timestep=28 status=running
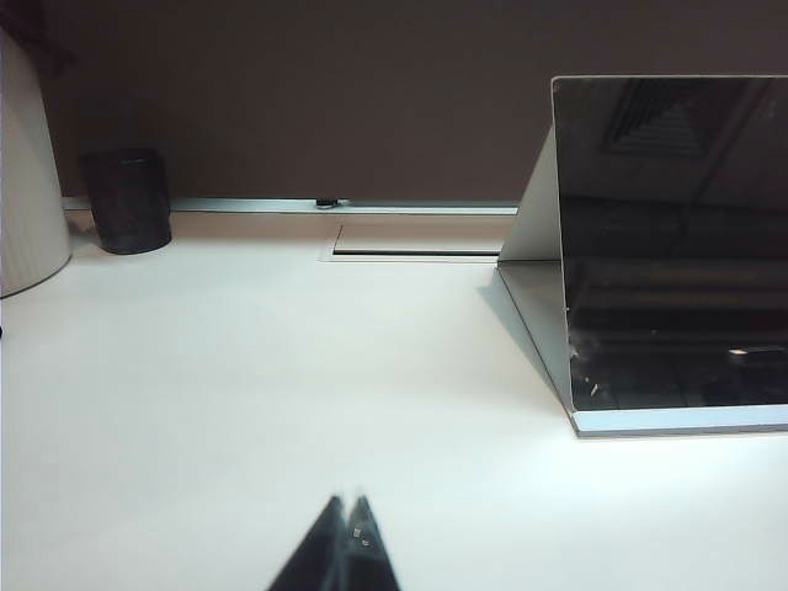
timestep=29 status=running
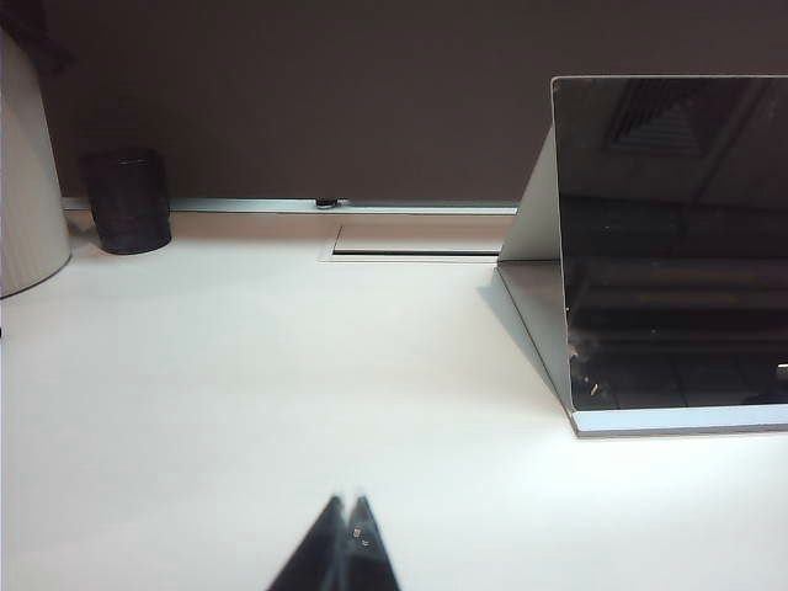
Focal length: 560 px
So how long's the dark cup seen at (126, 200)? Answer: Approximately 4.3 in.
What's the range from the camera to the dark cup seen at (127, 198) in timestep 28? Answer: Approximately 22.6 in.
